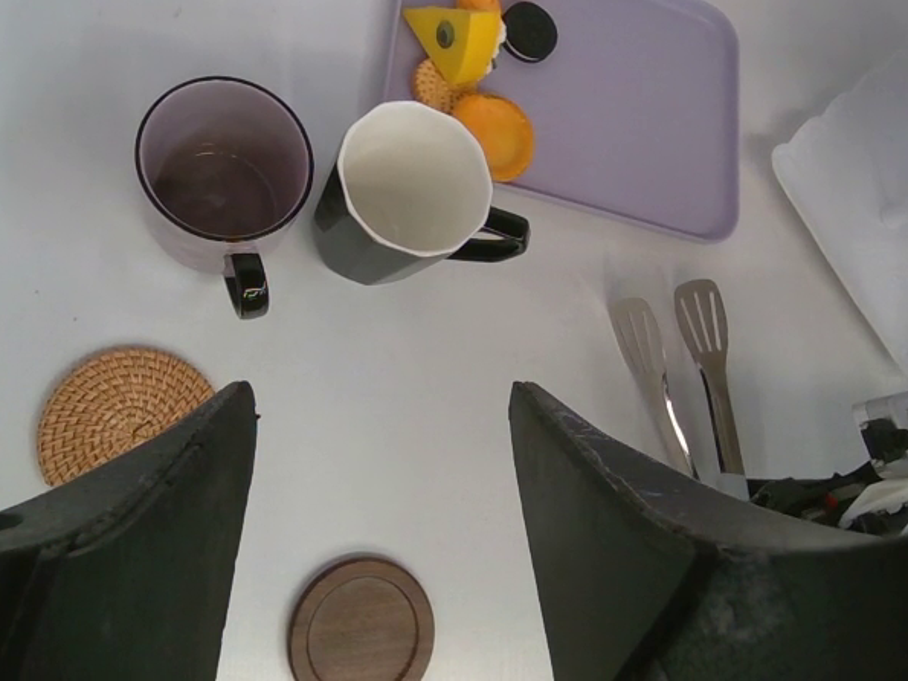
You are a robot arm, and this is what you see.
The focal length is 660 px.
Would the mauve mug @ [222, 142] survive a crop that discards everything to the right of the gripper?
=> yes
If I flick the mauve mug sideways toward whichever left-or-right border of the image is farthest, does it go right or left?
=> right
